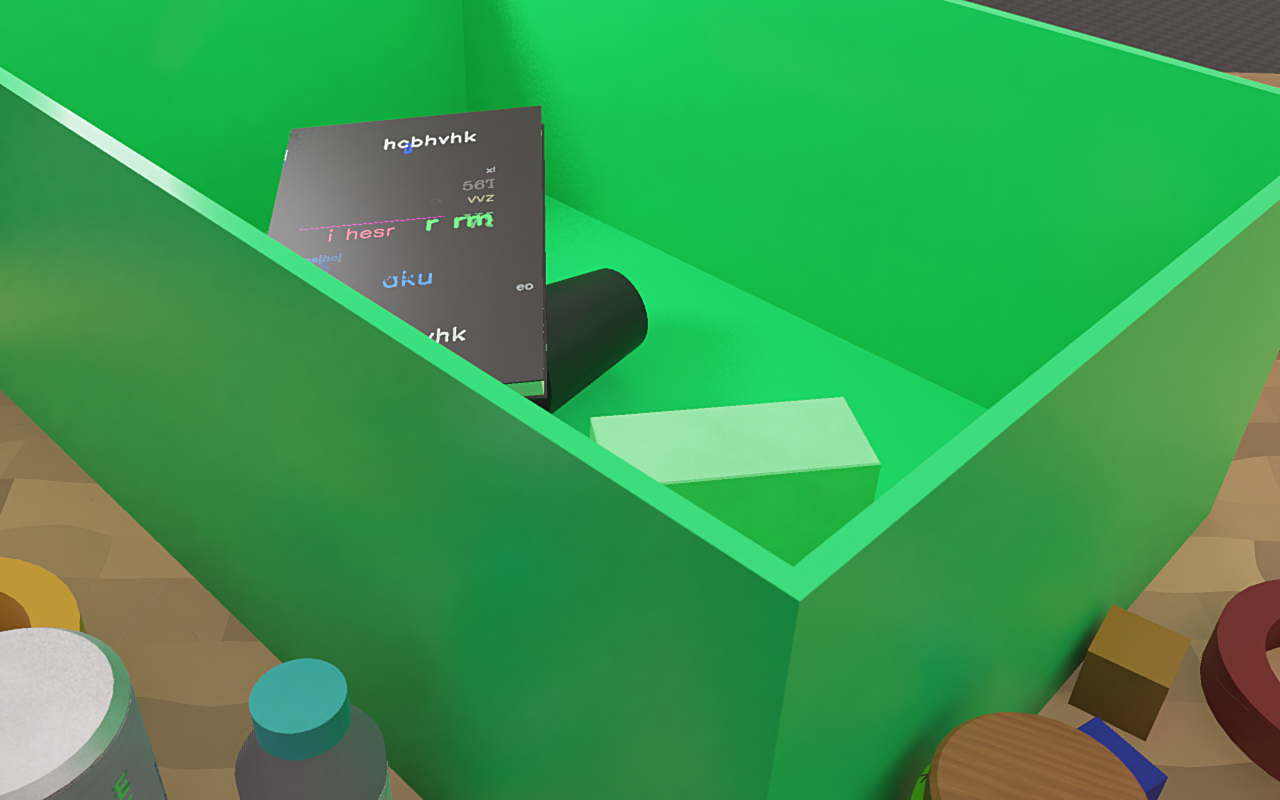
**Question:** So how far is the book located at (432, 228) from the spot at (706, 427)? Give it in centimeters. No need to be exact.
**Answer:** 21cm

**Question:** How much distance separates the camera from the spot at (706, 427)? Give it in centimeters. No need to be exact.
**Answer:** 53cm

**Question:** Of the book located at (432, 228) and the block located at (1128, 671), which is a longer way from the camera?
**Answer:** the book

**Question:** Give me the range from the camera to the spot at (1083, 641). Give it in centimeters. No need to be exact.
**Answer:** 51cm

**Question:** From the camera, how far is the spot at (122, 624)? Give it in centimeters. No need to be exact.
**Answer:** 53cm

